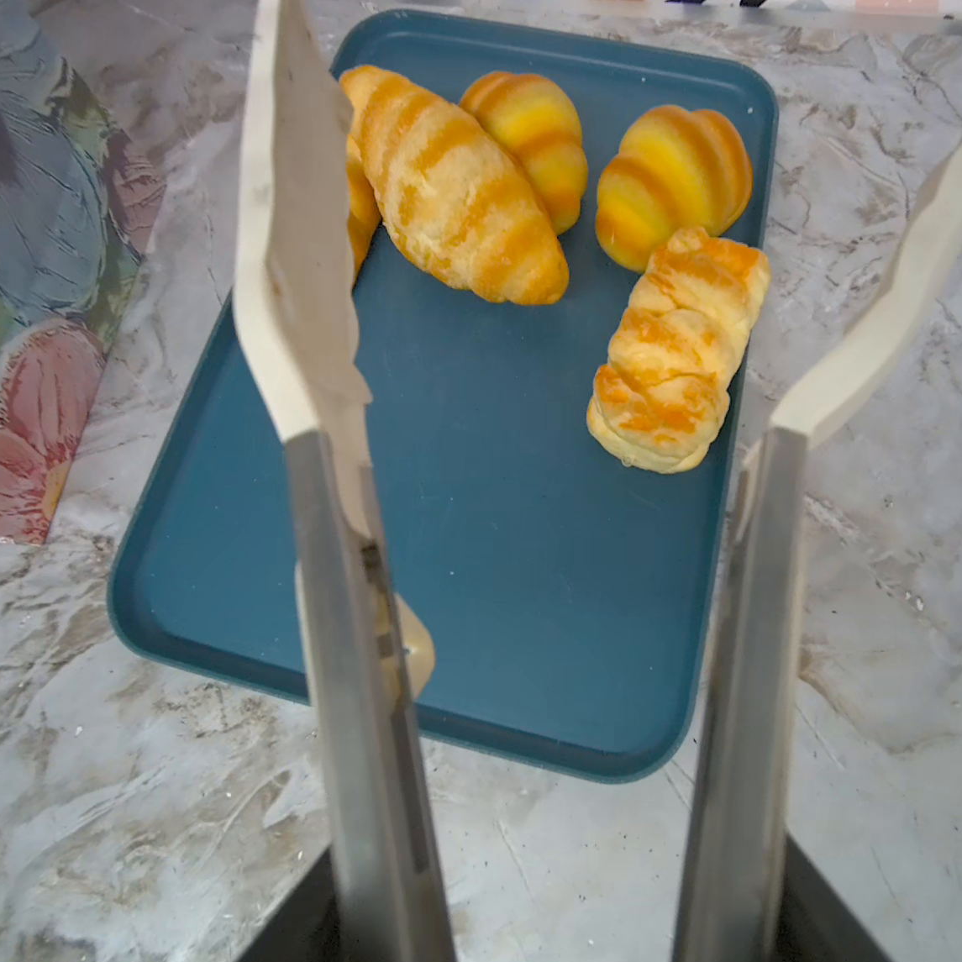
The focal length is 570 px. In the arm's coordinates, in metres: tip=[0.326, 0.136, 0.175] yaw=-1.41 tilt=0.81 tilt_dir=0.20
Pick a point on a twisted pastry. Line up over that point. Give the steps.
Twisted pastry: at (675, 349)
Where the gripper would land: (572, 756)
Offset right in the image: about 0.047 m
Offset up in the image: about 0.152 m
Image right, in the arm's axes = (cos(yaw), sin(yaw)) = (cos(-1.41), sin(-1.41)) = (0.160, -0.987)
Image up, in the arm's axes = (-sin(yaw), cos(yaw)) = (0.987, 0.160)
Move = offset right * image right + offset up * image up = 0.047 * (0.160, -0.987) + 0.152 * (0.987, 0.160) = (0.158, -0.022) m
New position = tip + move = (0.326, 0.136) + (0.158, -0.022) = (0.484, 0.114) m
Distance to move = sqrt(0.158^2 + (-0.022)^2) = 0.160 m
Lined up before moving (within 0.02 m)? 0.160 >= 0.02, so no
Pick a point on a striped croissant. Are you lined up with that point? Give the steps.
Striped croissant: at (457, 187)
Where the gripper would land: (572, 756)
Offset right in the image: about -0.046 m
Offset up in the image: about 0.221 m
Image right, in the arm's axes = (cos(yaw), sin(yaw)) = (cos(-1.41), sin(-1.41)) = (0.160, -0.987)
Image up, in the arm's axes = (-sin(yaw), cos(yaw)) = (0.987, 0.160)
Move = offset right * image right + offset up * image up = -0.046 * (0.160, -0.987) + 0.221 * (0.987, 0.160) = (0.211, 0.081) m
New position = tip + move = (0.326, 0.136) + (0.211, 0.081) = (0.537, 0.217) m
Distance to move = sqrt(0.211^2 + 0.081^2) = 0.226 m
Lined up (within 0.02 m)? 0.226 >= 0.02, so no
